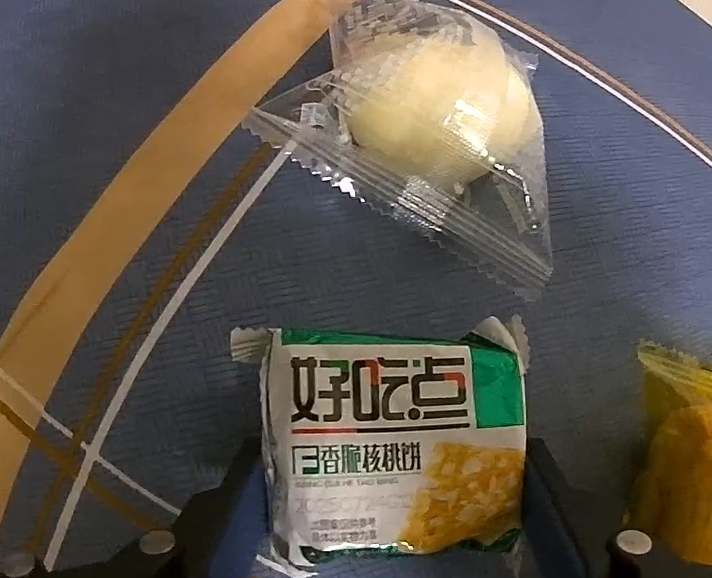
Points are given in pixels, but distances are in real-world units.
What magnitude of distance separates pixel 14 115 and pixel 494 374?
0.622 feet

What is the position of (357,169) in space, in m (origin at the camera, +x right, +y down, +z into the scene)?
(0.000, -0.033, 0.133)

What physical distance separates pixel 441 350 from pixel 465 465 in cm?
2.7

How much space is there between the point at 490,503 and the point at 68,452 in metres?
0.114

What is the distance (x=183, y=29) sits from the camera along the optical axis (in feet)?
0.545

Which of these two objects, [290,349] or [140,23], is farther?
[140,23]

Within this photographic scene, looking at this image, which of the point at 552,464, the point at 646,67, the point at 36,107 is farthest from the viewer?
the point at 646,67

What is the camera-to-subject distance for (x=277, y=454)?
0.102m

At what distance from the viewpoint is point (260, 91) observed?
160mm

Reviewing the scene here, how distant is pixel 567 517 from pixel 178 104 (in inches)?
6.54

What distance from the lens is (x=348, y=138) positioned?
132mm

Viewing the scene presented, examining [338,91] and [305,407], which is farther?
[338,91]

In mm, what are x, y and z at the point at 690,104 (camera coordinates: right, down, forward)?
(170, -100, 198)

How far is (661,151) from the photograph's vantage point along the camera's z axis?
181 mm

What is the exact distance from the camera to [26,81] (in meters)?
0.151

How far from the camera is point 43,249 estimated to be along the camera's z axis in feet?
0.434

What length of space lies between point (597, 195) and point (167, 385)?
0.526 ft

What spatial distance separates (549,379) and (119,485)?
0.131 m

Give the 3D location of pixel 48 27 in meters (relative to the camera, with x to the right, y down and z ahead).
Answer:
(-0.136, -0.116, 0.161)

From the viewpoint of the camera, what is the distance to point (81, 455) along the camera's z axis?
0.381 ft

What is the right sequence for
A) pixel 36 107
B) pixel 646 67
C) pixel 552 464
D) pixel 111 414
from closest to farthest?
1. pixel 552 464
2. pixel 111 414
3. pixel 36 107
4. pixel 646 67

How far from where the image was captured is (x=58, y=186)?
14.0cm

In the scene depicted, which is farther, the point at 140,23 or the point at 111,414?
the point at 140,23
